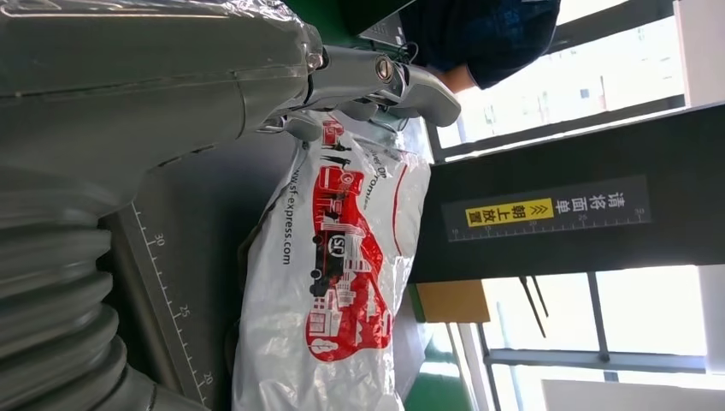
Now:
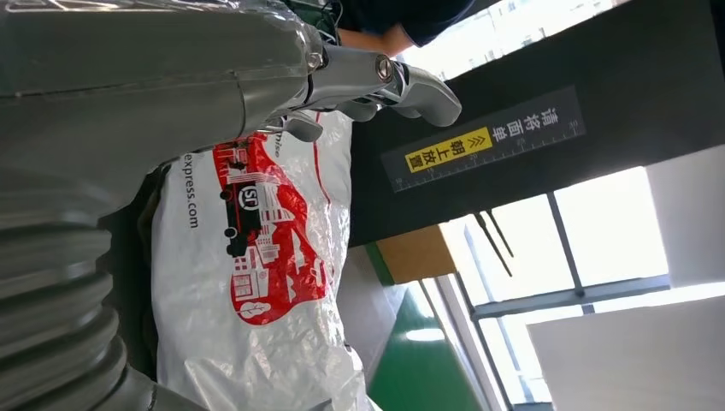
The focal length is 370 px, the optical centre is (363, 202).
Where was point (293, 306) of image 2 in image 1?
[357, 350]
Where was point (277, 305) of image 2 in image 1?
[344, 346]
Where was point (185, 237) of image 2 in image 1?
[276, 271]
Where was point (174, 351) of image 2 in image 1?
[252, 371]
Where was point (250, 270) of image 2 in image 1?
[326, 310]
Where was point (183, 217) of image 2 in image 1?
[278, 253]
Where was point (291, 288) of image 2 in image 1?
[358, 334]
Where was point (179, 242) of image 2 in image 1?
[271, 275]
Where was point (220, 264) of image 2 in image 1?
[301, 300]
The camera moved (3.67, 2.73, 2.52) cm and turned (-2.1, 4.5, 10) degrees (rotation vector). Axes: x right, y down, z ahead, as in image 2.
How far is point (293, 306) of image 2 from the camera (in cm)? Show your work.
In image 1: (357, 350)
Lens distortion: small
Without the rotation = (357, 350) rotated by (2.1, -4.5, -10) degrees = (353, 336)
Shift in x = 353 − 293 = 60 px
Pixels from centre = 353 − 363 = -10 px
Depth = (focal length × move right − pixels from centre × move ahead) / shift = (370 × 3.67 − (-10) × 2.52) / 60 = (1357.9 − (-25.2)) / 60 = 1383.1 / 60 = 23.1 cm
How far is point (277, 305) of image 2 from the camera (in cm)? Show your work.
In image 1: (344, 346)
Lens distortion: small
Without the rotation = (344, 346) rotated by (2.1, -4.5, -10) degrees = (339, 335)
Shift in x = 339 − 277 = 62 px
Pixels from centre = 339 − 363 = -24 px
Depth = (focal length × move right − pixels from centre × move ahead) / shift = (370 × 3.67 − (-24) × 2.52) / 62 = (1357.9 − (-60.48)) / 62 = 1418.38 / 62 = 22.9 cm
